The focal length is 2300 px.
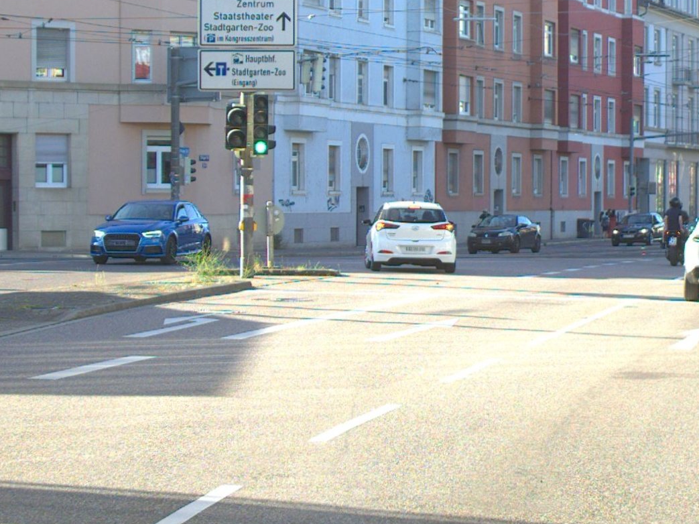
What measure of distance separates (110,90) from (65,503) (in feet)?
207

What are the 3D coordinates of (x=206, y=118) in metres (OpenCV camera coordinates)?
(-4.73, -4.73, 75.96)

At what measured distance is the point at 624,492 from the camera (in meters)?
11.9

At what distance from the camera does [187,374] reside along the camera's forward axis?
19.0 m

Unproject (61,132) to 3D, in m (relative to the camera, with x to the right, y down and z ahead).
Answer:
(-9.16, -4.11, 73.09)

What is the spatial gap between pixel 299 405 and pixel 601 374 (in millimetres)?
4207

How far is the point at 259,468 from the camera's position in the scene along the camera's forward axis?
1277 cm

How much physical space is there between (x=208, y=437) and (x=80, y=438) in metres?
0.79

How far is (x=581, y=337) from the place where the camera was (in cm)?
2533

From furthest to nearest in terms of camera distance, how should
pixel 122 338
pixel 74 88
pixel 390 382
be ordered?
pixel 74 88 > pixel 122 338 > pixel 390 382

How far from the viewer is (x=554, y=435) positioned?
14.8 meters

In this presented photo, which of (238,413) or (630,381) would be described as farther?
(630,381)

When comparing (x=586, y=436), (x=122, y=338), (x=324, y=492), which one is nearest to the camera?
(x=324, y=492)

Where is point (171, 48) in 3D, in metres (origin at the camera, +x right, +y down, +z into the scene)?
(-5.80, -6.90, 74.63)

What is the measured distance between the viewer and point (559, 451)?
45.2 feet

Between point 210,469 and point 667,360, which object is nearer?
point 210,469

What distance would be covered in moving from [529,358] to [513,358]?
0.50 ft

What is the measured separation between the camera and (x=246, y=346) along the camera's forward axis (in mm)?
22773

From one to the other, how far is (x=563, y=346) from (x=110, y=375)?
6.40m

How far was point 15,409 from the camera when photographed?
16.2 m

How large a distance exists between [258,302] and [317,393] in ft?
43.6

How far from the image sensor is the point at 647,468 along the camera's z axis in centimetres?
1314

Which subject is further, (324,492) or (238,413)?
(238,413)
